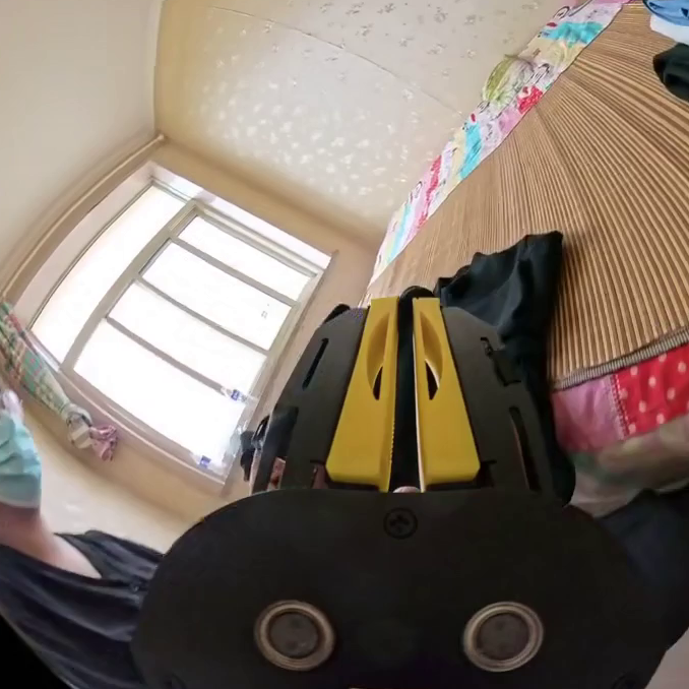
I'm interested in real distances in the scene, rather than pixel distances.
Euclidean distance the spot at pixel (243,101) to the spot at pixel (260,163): 0.54 m.
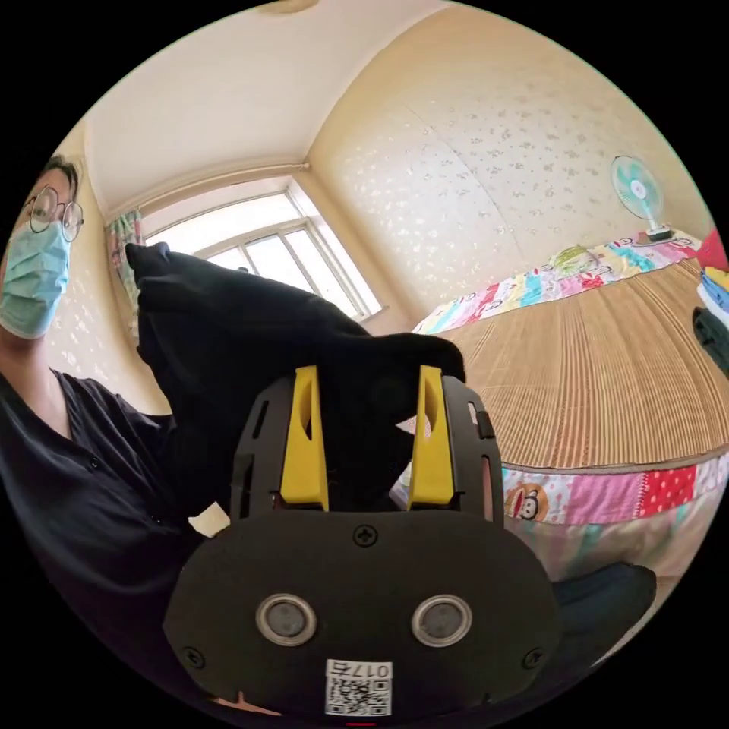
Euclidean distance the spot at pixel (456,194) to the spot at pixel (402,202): 0.53 m.
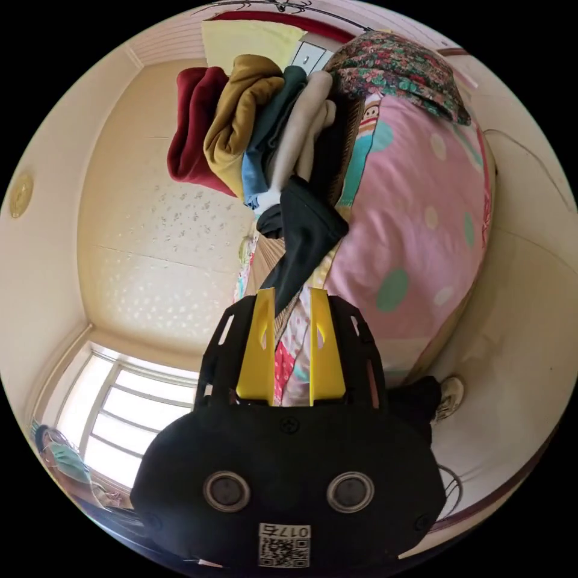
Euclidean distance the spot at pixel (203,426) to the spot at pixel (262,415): 0.02 m.
